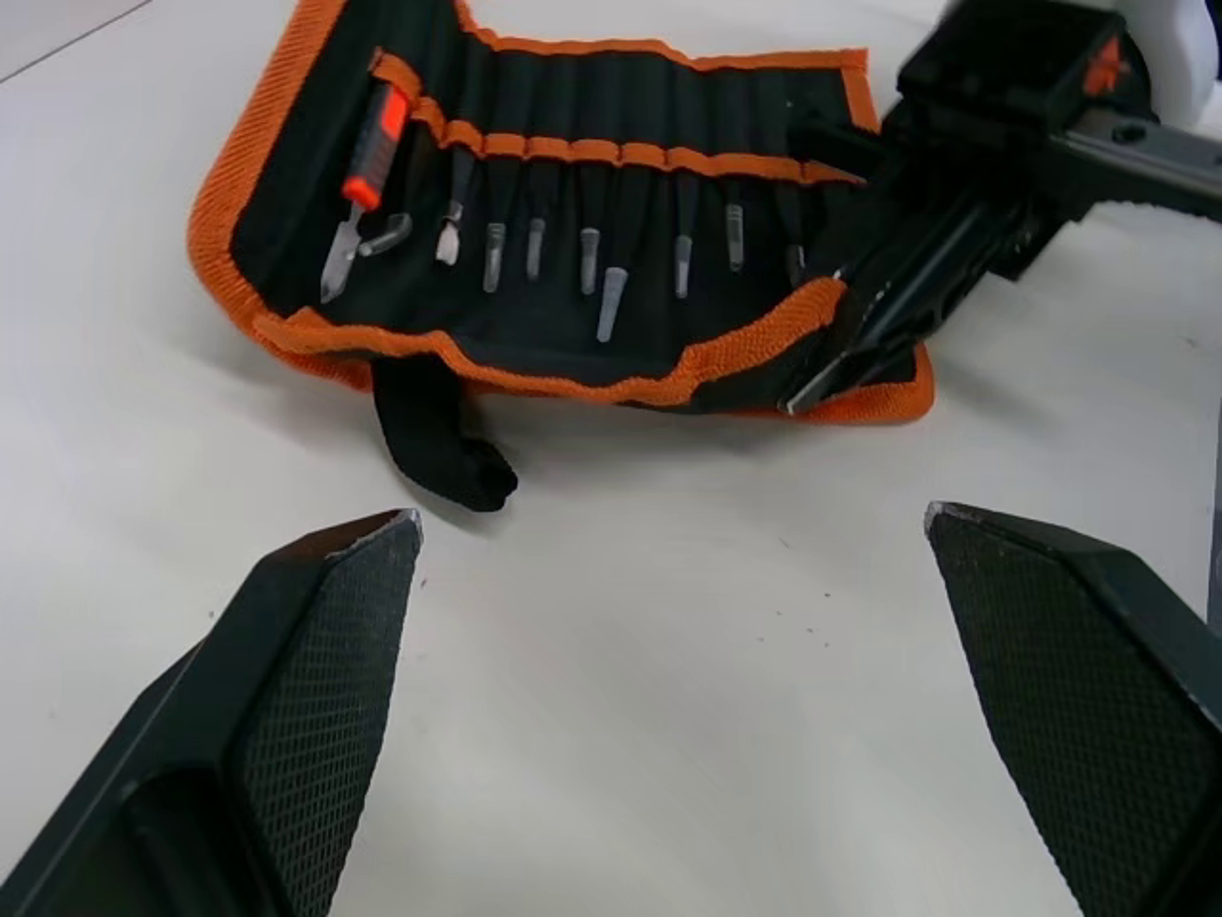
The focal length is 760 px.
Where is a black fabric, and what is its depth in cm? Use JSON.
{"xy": [417, 392], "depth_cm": 19.0}
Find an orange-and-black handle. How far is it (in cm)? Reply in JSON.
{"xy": [388, 106], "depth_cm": 21.5}
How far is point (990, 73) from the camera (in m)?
0.16
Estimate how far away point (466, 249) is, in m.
0.22
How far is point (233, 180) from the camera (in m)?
0.18
